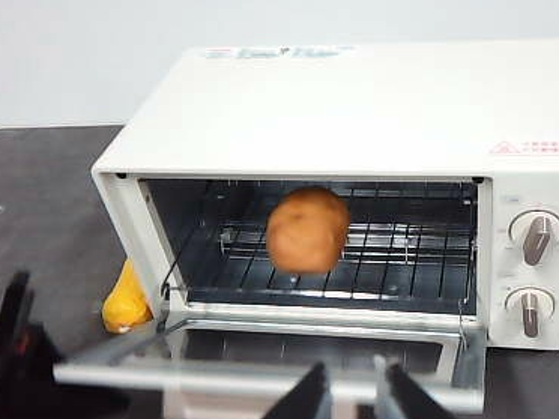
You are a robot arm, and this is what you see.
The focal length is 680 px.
the spot at (460, 23) distance from lens = 0.833 m
the spot at (429, 168) depth estimate = 0.457 m
line length the spot at (386, 302) to the spot at (203, 401) = 0.170 m
